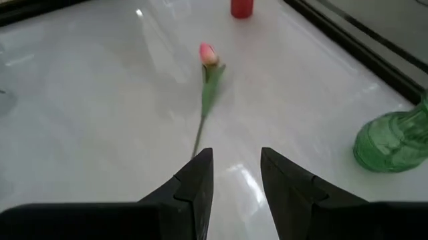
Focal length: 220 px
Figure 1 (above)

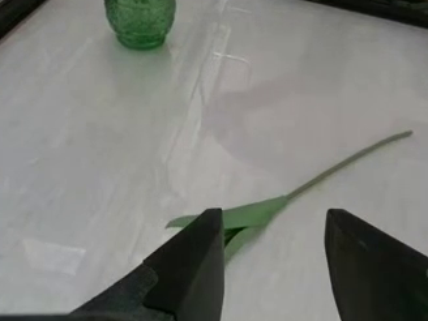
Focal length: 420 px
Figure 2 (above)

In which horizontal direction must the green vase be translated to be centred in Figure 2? Right.
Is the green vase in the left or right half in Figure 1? Right.
